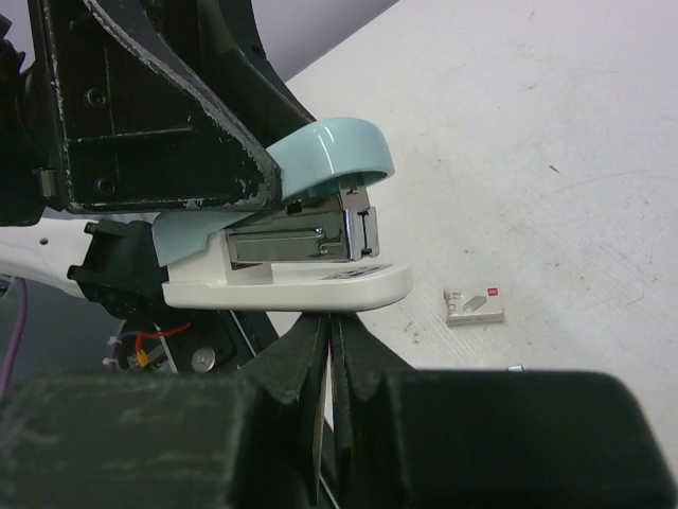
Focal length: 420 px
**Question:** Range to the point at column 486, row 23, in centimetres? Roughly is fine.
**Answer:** 57 centimetres

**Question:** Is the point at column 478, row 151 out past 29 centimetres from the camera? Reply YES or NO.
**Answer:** YES

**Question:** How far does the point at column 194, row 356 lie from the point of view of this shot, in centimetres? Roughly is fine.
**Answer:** 47 centimetres

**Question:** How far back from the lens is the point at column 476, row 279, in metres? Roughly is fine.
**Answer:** 0.41 metres

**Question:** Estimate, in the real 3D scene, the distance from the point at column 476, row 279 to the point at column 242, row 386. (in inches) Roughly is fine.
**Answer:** 16 inches

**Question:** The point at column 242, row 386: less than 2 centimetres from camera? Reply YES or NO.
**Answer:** NO

